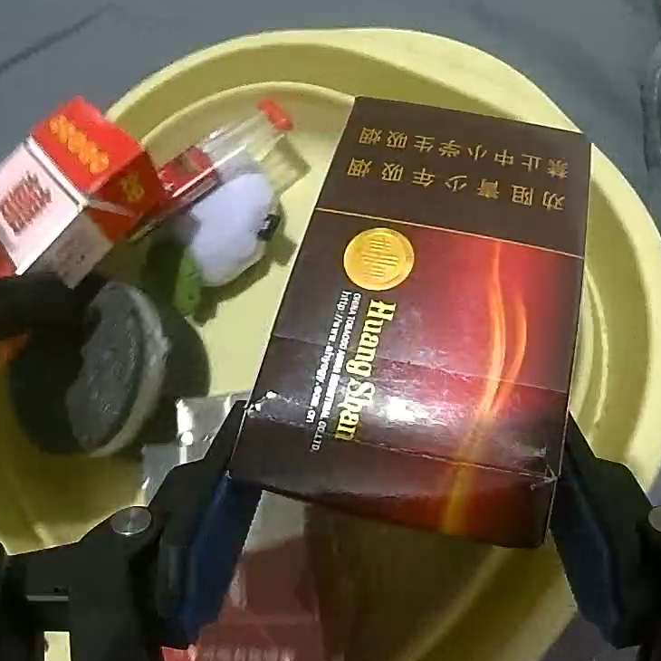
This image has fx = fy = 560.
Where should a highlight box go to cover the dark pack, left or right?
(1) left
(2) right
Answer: (2)
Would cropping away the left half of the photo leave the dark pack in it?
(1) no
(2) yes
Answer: (2)
